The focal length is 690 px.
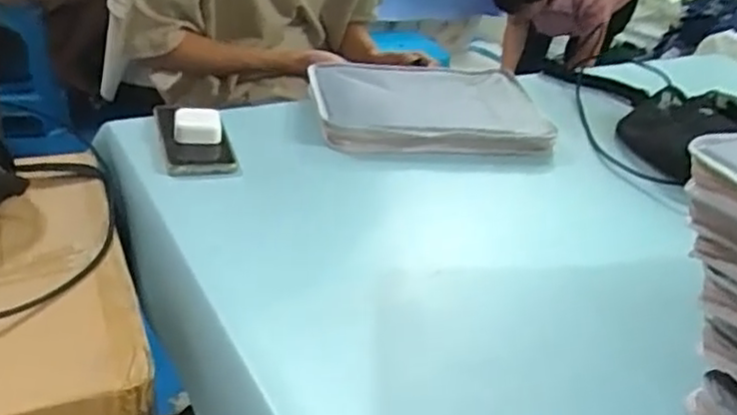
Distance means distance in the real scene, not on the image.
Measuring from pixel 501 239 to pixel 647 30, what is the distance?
201.2 centimetres

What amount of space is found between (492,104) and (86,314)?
578 mm

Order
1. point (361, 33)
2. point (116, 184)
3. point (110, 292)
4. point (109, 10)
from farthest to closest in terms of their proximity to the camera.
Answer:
point (109, 10), point (361, 33), point (116, 184), point (110, 292)

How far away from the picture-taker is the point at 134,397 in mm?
540

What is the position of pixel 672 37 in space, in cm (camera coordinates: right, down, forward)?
(102.0, -57.1, 231.9)

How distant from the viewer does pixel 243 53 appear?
1063 millimetres

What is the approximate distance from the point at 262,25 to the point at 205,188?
528 millimetres

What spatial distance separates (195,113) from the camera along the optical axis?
0.810 meters

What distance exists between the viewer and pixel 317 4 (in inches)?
51.29

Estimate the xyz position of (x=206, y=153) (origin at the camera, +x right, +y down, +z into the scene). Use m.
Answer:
(-0.187, -0.063, 0.798)

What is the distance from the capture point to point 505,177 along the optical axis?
85.1 centimetres

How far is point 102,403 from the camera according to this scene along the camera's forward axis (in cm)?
53.1

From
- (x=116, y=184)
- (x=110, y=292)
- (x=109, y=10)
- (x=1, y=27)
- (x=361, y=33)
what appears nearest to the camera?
(x=110, y=292)

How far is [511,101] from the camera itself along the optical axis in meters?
0.943

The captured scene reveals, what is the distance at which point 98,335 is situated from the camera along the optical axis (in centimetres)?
57.9

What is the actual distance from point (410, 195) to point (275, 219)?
0.523 feet

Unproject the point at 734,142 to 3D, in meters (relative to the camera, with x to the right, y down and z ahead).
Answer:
(0.284, -0.051, 0.536)

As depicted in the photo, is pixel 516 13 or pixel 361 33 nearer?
pixel 361 33

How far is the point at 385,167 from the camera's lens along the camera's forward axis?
83.1cm

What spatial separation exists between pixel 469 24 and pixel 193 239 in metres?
1.700

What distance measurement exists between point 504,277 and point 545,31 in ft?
5.083

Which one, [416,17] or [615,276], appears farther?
[416,17]

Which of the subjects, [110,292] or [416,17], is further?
[416,17]
